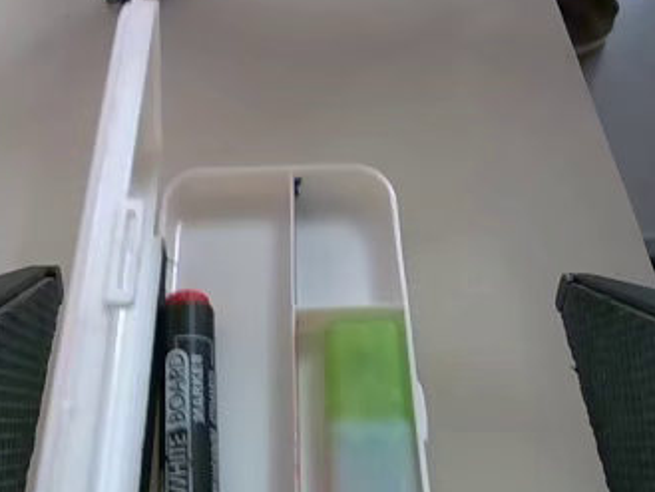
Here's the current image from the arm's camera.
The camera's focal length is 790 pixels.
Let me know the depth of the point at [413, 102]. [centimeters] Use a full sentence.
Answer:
The depth of the point at [413, 102] is 32.2 centimeters.
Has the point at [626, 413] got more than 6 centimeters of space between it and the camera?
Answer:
yes
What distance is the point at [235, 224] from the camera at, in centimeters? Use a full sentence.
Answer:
From the lens, the point at [235, 224] is about 28.8 centimeters away.
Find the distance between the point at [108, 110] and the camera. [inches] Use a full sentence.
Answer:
The point at [108, 110] is at a depth of 7.4 inches.
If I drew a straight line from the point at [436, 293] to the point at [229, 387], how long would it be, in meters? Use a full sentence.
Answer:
From the point at [436, 293] to the point at [229, 387] it is 0.077 meters.
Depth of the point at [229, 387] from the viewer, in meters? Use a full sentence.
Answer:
From where the picture was taken, the point at [229, 387] is about 0.255 meters away.
